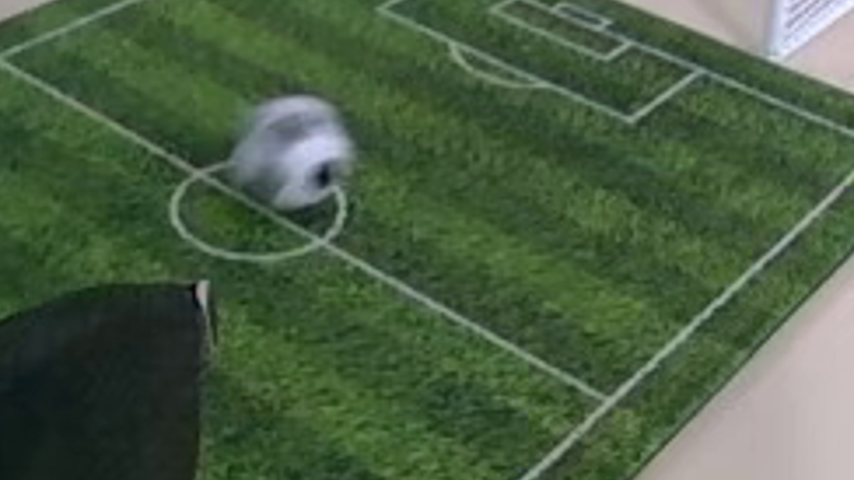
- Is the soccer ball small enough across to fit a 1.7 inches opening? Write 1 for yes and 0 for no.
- 1
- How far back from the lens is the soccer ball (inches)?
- 10.9 inches.
